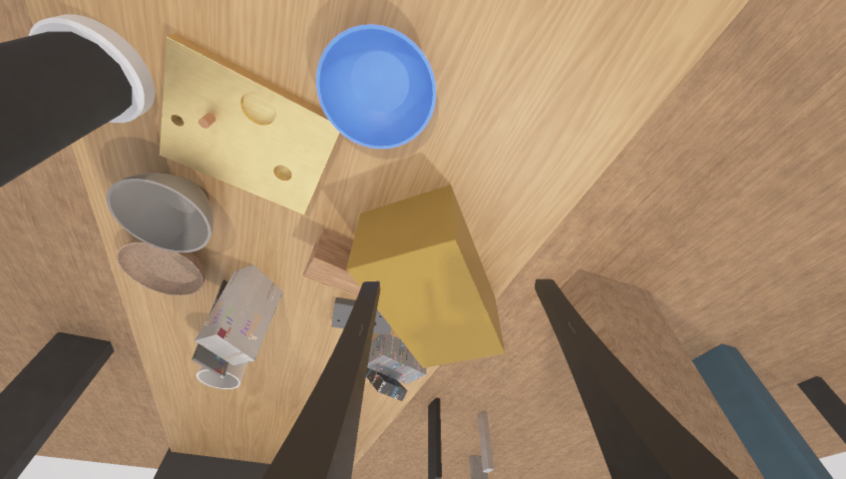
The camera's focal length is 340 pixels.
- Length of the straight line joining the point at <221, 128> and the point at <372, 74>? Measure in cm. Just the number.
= 16.5
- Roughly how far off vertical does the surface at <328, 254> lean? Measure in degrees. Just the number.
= 0
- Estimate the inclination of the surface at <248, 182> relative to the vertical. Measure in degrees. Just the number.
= 90
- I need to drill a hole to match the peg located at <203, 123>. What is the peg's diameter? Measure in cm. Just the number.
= 1.0
